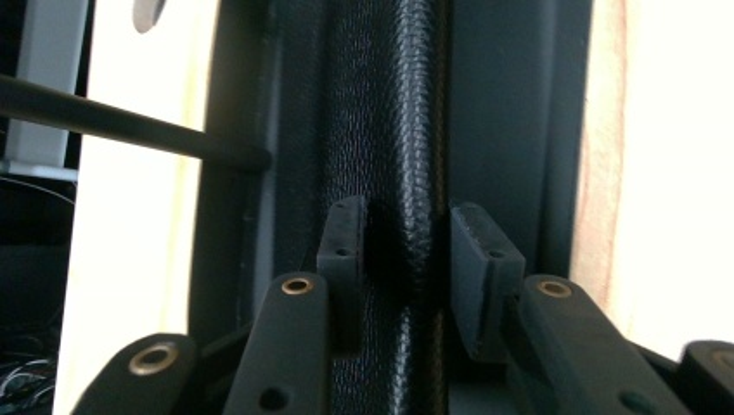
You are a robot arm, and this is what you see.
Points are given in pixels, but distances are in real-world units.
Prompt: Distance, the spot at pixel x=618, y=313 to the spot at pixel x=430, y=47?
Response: ~10.1 centimeters

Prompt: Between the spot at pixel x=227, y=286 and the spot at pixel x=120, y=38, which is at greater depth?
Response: The farther one is the spot at pixel x=120, y=38.

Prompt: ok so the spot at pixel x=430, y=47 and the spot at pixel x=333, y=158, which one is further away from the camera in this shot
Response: Looks like the spot at pixel x=333, y=158.

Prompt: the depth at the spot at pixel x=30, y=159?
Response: Its depth is about 113.7 centimeters.

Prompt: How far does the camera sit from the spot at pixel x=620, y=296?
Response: I'd estimate 11.5 centimeters.

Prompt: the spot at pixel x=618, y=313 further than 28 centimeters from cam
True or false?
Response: false

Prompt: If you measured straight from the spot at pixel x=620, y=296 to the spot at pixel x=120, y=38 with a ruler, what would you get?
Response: approx 36.0 centimeters

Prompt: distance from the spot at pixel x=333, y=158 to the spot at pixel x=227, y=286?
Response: My estimate is 8.3 centimeters.

